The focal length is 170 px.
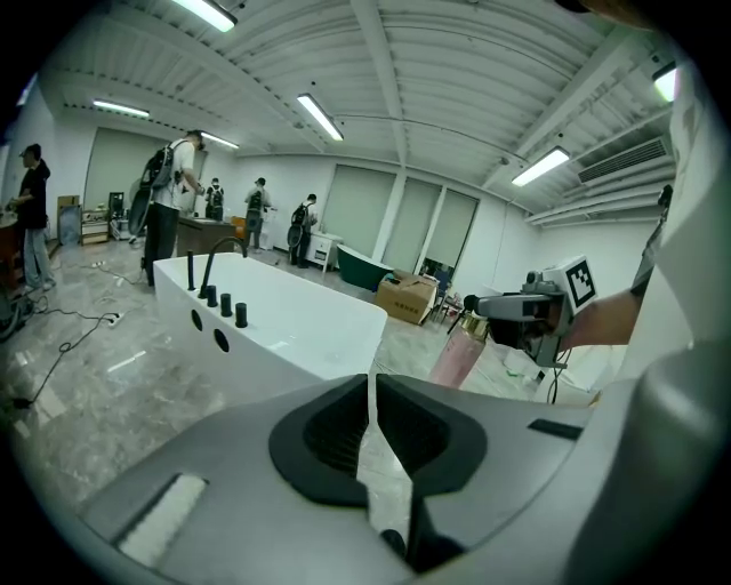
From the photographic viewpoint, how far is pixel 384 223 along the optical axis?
12.282 ft

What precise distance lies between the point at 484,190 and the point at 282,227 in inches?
195.81

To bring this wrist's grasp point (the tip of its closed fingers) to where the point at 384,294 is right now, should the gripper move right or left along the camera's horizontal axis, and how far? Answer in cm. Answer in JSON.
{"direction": "right", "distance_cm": 23.0}

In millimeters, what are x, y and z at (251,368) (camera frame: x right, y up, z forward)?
(-444, -298, 555)

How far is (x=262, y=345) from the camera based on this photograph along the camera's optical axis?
1.686 feet

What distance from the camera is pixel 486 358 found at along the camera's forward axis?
2.040 m

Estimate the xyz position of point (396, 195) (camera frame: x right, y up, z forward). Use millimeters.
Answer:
(649, 2125, 3552)

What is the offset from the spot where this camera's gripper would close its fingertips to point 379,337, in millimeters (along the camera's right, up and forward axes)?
(49, -172, 699)

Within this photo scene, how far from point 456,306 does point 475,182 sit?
262.8cm

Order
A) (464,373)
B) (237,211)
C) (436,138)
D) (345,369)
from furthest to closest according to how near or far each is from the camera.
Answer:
1. (237,211)
2. (436,138)
3. (345,369)
4. (464,373)

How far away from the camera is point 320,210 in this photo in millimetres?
3998

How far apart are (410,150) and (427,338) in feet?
11.541

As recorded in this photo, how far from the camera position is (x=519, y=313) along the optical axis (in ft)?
0.577

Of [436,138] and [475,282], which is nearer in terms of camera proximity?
[436,138]

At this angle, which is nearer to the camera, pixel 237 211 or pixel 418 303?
pixel 418 303

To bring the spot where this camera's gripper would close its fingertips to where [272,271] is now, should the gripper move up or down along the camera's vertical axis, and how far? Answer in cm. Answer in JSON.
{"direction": "up", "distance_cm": 20.1}

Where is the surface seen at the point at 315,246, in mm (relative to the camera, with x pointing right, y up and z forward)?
(-1152, 987, 3666)

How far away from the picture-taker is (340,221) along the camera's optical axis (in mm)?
4032

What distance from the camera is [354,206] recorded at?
3.883 m

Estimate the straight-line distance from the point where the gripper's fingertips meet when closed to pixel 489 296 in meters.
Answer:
0.183

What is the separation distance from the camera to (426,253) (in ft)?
12.135

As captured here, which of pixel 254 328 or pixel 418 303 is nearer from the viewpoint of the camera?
pixel 254 328

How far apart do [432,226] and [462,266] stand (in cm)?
108.4

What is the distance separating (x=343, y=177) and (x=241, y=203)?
11.683 ft

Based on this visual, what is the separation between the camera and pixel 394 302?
2466 millimetres

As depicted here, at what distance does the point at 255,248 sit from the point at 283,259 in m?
1.023

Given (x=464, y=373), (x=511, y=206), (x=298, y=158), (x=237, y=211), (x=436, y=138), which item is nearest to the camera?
(x=464, y=373)
